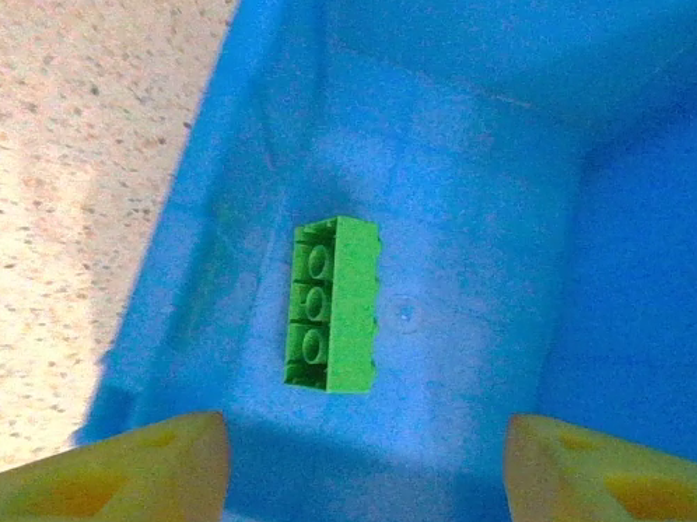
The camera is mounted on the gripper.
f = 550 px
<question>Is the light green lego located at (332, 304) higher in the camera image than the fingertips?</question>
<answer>Yes.</answer>
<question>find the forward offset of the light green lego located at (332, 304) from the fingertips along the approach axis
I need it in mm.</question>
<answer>Roughly 102 mm.</answer>
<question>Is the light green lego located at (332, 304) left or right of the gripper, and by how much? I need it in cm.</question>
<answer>Probably 1.2 cm to the left.</answer>
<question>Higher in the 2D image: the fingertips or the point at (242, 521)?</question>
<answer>The fingertips are higher in the 2D image.</answer>
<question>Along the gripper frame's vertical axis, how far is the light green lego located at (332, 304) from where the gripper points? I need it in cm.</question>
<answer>Move the gripper 3.9 cm down.</answer>
